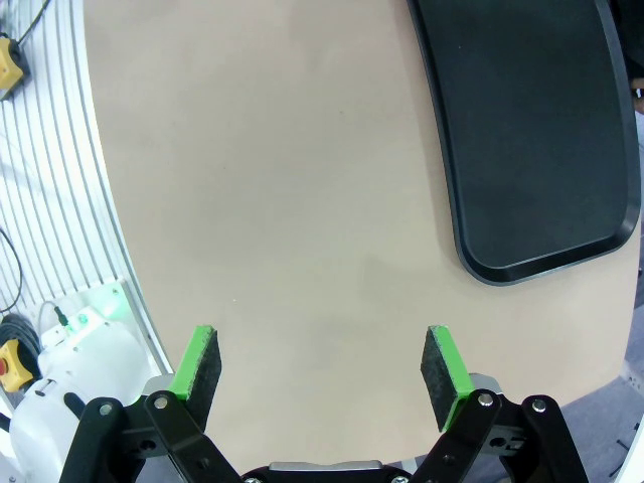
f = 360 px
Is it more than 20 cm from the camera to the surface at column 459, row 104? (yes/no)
Yes.
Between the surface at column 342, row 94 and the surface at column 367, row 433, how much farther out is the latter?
10.4 cm.
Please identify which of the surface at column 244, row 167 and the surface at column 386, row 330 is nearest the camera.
The surface at column 244, row 167.
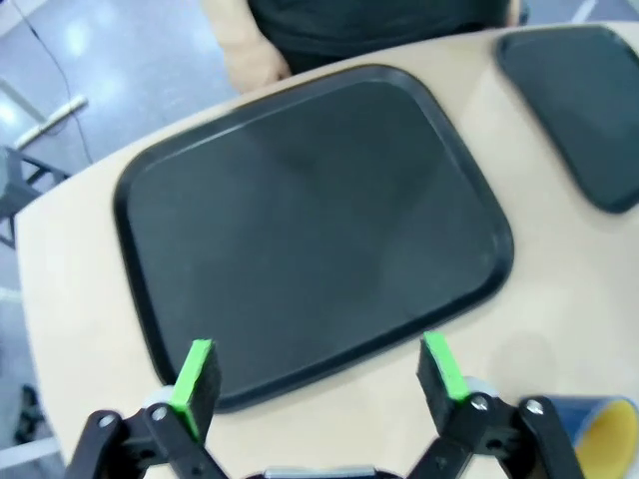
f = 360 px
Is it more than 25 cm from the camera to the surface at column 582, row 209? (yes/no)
Yes.
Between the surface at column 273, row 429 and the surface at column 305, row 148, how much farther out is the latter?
5.8 cm.
